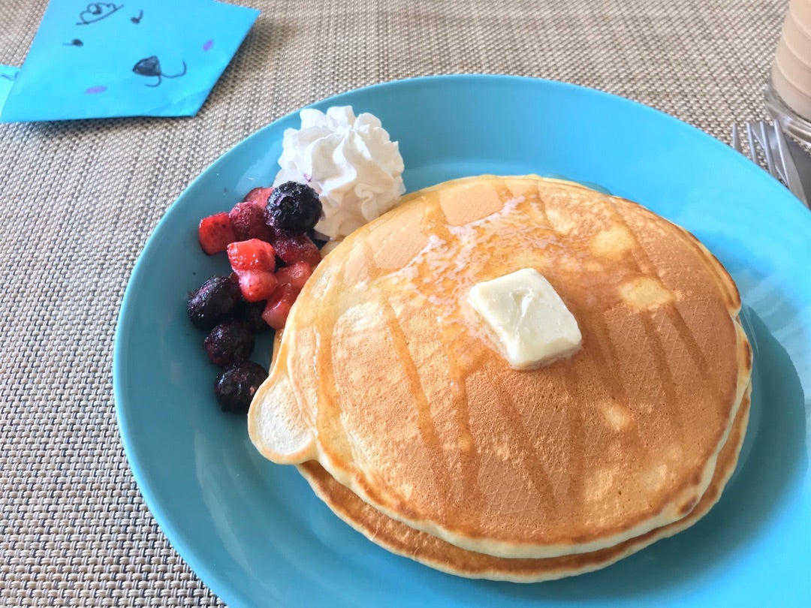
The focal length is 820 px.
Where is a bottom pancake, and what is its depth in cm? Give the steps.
Location: (505, 565)
Endpoints: (343, 519), (719, 497)
Apparent size = sqrt((719 - 343)^2 + (519 - 497)^2) = 377 px
Physical size ≈ 9.8 cm
Distance = focal length * physical size / apparent size = 820 * 9.8 / 377 = 21.3 cm
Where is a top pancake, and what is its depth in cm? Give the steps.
Location: (487, 415)
Endpoints: (272, 371), (747, 371)
Apparent size = 747 - 272 = 475 px
Physical size ≈ 12.9 cm
Distance = focal length * physical size / apparent size = 820 * 12.9 / 475 = 22.3 cm
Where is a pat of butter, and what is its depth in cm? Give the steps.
Location: (526, 318)
Endpoints: (483, 281), (569, 355)
Apparent size = sqrt((569 - 483)^2 + (355 - 281)^2) = 113 px
Physical size ≈ 3.1 cm
Distance = focal length * physical size / apparent size = 820 * 3.1 / 113 = 22.5 cm
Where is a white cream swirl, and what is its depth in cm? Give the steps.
Location: (343, 167)
Endpoints: (301, 112), (381, 214)
Apparent size = sqrt((381 - 301)^2 + (214 - 112)^2) = 130 px
Physical size ≈ 4.3 cm
Distance = focal length * physical size / apparent size = 820 * 4.3 / 130 = 27.1 cm
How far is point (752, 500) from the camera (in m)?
0.219
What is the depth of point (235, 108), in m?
0.336
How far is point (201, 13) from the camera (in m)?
0.369
